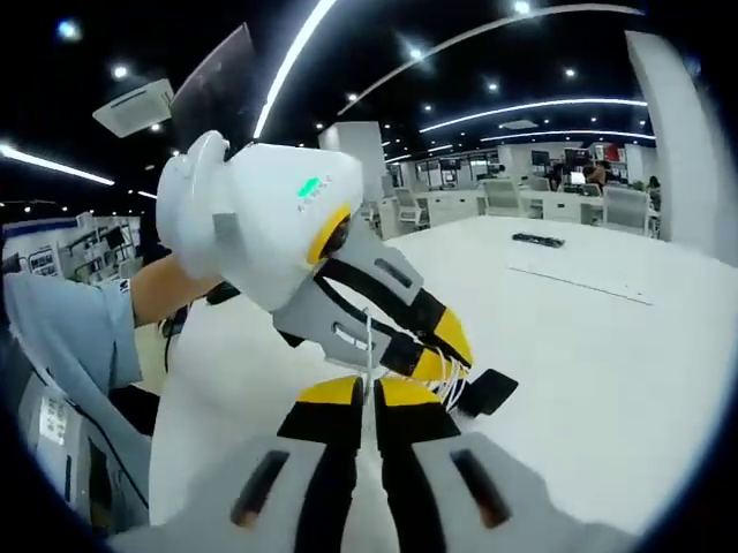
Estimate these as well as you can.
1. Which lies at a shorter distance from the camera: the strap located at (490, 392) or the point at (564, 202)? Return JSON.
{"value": "strap located at (490, 392)"}
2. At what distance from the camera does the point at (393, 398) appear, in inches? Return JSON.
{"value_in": 3.7}
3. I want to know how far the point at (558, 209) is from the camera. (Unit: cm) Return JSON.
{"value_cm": 153.0}
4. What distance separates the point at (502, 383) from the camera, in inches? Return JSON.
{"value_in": 6.5}
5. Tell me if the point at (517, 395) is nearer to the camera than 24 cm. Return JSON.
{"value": true}
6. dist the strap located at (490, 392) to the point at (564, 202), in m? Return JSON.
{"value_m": 2.201}
